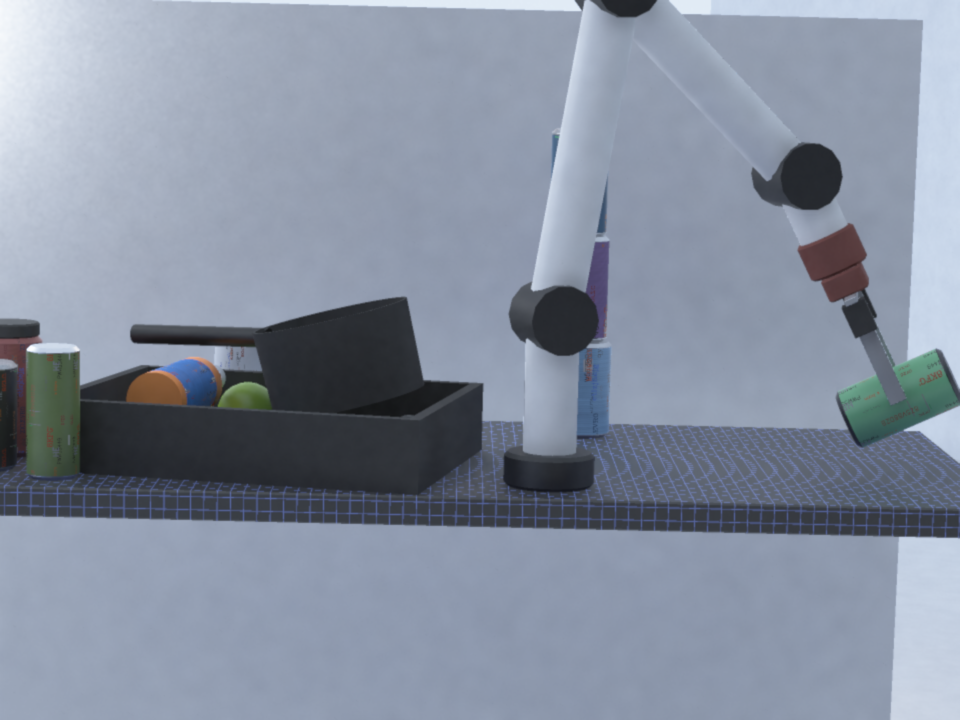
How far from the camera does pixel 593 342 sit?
9.192 feet

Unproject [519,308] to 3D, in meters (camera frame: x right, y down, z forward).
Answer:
(0.040, -0.052, 2.463)

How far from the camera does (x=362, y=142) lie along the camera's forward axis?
3046 millimetres

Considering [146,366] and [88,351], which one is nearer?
[146,366]

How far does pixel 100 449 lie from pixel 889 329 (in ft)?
3.60

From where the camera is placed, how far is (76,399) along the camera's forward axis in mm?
2442

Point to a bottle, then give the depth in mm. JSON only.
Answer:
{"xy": [180, 384], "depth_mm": 2495}

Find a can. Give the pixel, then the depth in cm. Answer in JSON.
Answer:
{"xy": [53, 411], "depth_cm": 242.6}

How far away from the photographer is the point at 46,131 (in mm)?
3042

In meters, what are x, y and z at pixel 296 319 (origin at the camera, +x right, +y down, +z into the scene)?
(-0.202, -0.045, 2.671)

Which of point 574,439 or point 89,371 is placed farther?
point 89,371

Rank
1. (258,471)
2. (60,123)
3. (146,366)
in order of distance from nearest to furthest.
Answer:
(258,471) < (146,366) < (60,123)

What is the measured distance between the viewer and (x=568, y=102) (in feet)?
8.00

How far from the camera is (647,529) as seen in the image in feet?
7.91

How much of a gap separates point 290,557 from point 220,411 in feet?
2.28

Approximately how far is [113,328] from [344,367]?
2.100 feet

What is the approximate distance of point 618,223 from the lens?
306.1 cm

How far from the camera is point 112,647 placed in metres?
3.12

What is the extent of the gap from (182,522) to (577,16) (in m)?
0.81
